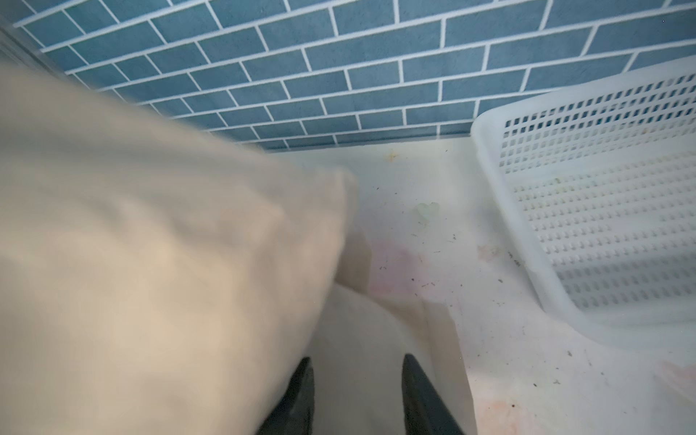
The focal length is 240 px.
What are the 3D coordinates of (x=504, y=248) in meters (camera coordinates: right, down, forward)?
(0.204, 0.030, 0.329)

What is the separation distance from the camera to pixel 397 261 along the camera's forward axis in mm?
357

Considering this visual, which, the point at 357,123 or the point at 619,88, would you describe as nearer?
the point at 619,88

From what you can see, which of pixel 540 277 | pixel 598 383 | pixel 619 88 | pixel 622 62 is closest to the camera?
pixel 540 277

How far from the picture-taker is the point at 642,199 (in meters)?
0.317

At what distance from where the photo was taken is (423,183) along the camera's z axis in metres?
0.416

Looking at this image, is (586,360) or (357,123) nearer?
(586,360)

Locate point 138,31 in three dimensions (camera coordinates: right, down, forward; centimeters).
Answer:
(-36.8, -31.2, 42.1)

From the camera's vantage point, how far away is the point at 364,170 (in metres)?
0.466

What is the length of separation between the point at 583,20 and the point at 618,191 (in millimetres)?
214

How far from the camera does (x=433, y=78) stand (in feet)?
1.318

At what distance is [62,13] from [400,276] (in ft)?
2.263

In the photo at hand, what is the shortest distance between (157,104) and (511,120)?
69.0cm

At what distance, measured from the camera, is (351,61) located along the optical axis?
0.403 meters

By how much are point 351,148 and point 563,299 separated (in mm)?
406

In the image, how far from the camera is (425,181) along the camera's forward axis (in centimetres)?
41.8

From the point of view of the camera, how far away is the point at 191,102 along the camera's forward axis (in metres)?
0.525
